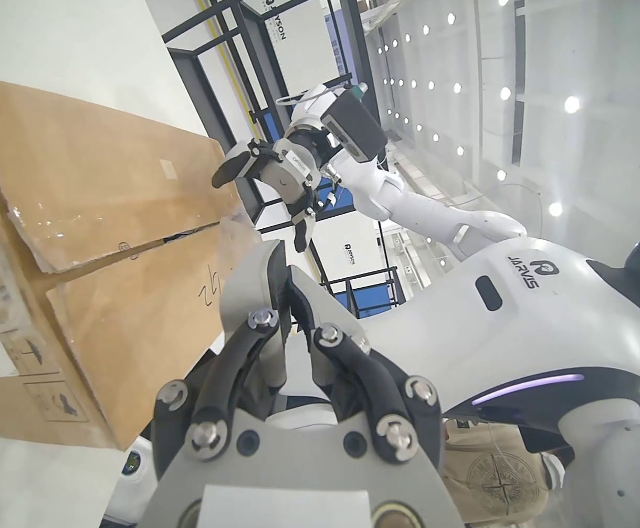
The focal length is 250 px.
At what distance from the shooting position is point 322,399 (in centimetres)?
48.6

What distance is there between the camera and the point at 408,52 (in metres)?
5.047

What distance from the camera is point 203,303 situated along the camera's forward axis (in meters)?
0.266

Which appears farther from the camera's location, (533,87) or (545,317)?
(533,87)

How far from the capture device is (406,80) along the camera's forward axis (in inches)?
210.05

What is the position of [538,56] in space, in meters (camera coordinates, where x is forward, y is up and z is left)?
(3.432, 2.963, -3.141)

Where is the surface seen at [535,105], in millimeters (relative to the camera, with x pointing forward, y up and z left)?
(3785, 2430, -3304)

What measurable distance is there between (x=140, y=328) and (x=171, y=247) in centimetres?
8.1

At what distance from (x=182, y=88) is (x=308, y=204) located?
56.1cm

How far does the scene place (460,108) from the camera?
15.492 ft

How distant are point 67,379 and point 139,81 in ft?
1.839

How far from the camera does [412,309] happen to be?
482mm

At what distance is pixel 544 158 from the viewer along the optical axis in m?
3.971

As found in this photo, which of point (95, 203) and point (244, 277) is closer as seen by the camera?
point (244, 277)

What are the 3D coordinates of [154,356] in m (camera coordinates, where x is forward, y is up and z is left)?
(0.191, -0.075, 0.134)

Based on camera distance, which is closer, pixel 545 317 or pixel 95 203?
pixel 95 203

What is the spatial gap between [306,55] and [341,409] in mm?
3187

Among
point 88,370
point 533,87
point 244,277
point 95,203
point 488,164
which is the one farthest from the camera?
point 488,164

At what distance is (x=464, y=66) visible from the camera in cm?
425.4

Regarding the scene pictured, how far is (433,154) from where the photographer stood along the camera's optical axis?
5767 mm

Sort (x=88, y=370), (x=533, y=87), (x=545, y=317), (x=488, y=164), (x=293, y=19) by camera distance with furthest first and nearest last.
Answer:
(x=488, y=164), (x=533, y=87), (x=293, y=19), (x=545, y=317), (x=88, y=370)

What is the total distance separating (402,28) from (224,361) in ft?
22.651

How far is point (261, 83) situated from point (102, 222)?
0.900 meters
